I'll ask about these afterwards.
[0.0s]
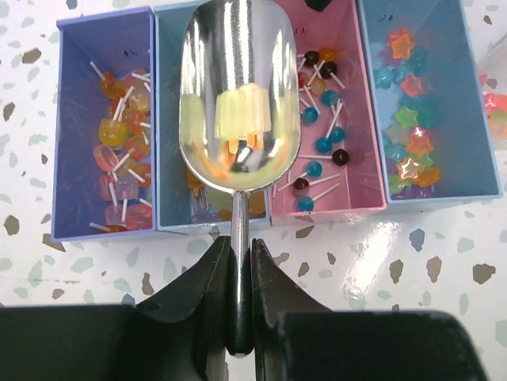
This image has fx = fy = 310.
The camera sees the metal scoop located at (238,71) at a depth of 13.7 centimetres.
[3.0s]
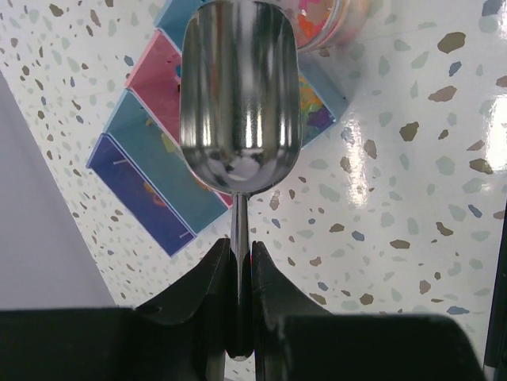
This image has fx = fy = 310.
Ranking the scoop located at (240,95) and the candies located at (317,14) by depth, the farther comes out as the candies.
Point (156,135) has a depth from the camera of 40.6 centimetres.
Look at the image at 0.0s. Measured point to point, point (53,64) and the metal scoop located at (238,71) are 27.7 centimetres apart.
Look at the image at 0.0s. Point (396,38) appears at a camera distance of 27.8 centimetres.
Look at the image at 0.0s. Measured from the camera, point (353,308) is 25.2 centimetres away.
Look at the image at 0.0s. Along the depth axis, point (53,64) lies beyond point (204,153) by 17.4 centimetres.
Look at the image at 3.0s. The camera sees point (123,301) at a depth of 70.0 centimetres.
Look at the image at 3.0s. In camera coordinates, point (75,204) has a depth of 60.4 centimetres.
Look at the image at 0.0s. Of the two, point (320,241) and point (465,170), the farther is point (320,241).
